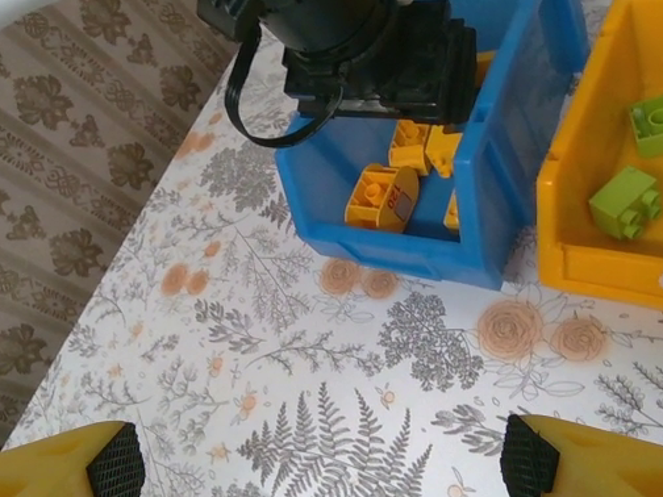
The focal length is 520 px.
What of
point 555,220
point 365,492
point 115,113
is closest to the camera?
point 555,220

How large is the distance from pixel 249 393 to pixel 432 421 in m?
0.161

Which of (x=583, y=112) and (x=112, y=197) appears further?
(x=112, y=197)

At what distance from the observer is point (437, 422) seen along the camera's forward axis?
0.326m

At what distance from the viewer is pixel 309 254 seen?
0.460m

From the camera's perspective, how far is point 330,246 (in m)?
0.383

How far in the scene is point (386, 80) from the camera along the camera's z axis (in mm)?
276

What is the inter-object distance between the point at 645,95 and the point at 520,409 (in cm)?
22.9

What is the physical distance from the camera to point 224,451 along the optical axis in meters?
0.404

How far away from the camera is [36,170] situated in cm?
62.1

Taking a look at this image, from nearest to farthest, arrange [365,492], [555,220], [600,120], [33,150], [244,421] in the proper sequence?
[555,220], [600,120], [365,492], [244,421], [33,150]

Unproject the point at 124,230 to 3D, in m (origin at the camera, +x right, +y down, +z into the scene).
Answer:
(-0.295, -0.025, 0.721)

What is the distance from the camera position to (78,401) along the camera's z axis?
21.29 inches

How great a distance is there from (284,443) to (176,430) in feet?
0.392

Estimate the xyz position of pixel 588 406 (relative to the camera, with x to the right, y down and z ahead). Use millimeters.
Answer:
(142, 88, 286)

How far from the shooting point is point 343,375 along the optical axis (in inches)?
14.97

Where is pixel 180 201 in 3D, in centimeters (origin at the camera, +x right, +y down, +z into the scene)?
(-18.4, -5.7, 62.3)

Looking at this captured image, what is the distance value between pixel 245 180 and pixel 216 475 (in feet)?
1.000

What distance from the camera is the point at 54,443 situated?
79 millimetres

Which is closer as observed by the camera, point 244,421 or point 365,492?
point 365,492

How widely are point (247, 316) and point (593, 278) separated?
0.288 m

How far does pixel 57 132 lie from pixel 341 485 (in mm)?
551

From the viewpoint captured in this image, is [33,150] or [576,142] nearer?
[576,142]
